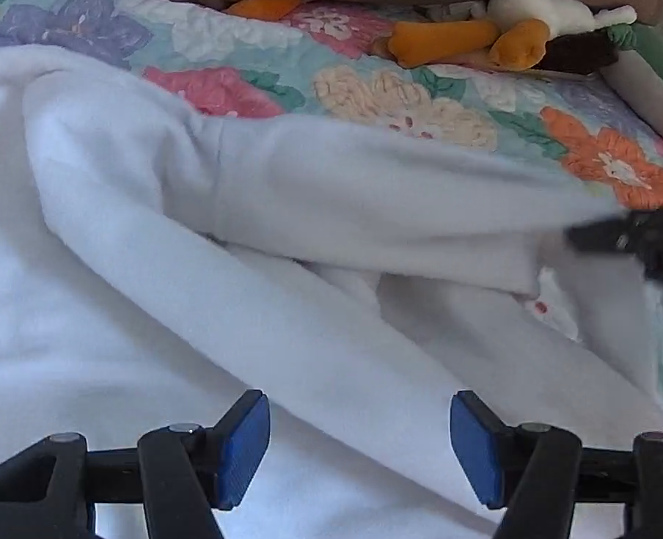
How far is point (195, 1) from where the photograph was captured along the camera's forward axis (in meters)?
0.440

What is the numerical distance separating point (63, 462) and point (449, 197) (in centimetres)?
18.6

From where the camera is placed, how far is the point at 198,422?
196mm

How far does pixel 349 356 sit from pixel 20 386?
12.7 cm

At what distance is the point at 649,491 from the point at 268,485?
0.477 ft

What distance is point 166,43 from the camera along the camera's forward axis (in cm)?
38.6

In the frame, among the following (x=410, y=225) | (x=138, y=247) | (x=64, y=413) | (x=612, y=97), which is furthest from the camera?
(x=612, y=97)

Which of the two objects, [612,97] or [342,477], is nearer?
[342,477]

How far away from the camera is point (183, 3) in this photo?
1.385ft

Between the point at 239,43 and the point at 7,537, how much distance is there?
0.417 m

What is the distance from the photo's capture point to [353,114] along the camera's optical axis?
0.403m

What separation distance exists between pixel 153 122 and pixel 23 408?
0.135m

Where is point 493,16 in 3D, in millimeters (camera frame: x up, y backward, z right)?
(270, -521, 171)

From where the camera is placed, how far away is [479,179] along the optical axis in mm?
228

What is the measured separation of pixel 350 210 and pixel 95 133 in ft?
0.387

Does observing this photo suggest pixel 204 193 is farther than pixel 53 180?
Yes

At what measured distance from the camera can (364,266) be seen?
239 mm

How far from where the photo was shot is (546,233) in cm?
22.9

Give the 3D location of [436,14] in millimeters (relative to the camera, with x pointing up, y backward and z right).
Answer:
(287, -561, 115)

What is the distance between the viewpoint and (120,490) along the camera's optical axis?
0.090m

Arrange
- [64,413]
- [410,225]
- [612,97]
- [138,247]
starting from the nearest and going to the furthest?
[64,413] → [138,247] → [410,225] → [612,97]

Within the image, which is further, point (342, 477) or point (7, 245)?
point (7, 245)

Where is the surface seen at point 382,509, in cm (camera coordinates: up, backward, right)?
(-9.0, -19.0, 1.8)
